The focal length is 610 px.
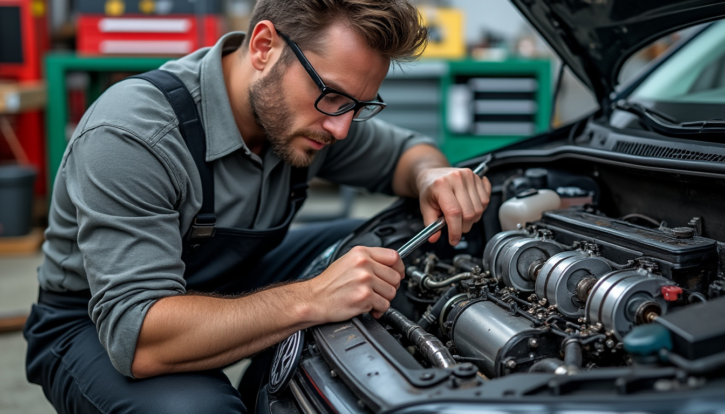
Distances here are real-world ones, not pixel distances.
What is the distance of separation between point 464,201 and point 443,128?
10.2 ft

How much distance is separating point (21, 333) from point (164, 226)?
2034 millimetres

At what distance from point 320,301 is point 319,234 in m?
0.95

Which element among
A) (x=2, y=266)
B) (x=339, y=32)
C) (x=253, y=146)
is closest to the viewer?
(x=339, y=32)

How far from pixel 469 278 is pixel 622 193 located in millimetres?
487

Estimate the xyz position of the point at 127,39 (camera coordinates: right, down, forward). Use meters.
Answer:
(-1.68, -1.20, 4.35)

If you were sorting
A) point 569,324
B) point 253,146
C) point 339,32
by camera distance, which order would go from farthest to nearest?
point 253,146, point 339,32, point 569,324

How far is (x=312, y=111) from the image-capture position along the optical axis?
1449 millimetres

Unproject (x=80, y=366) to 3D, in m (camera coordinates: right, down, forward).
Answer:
(-0.66, 0.37, 1.42)

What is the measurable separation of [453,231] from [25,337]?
120 centimetres

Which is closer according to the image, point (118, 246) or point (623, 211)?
point (118, 246)

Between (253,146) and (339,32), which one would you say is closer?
(339,32)

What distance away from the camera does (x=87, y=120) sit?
1.42m

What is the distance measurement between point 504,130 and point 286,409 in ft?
12.0

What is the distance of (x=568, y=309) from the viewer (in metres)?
1.18

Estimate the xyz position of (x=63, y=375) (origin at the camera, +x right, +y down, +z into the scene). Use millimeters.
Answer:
(-716, 404, 1458)

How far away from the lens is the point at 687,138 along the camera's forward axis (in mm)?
1418

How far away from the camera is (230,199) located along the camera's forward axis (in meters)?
1.55

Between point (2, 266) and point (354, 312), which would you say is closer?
point (354, 312)

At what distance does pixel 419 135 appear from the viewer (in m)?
2.13

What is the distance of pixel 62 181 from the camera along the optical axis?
4.93ft

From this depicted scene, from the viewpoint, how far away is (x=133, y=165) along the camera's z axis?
4.25ft

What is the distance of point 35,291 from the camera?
340cm
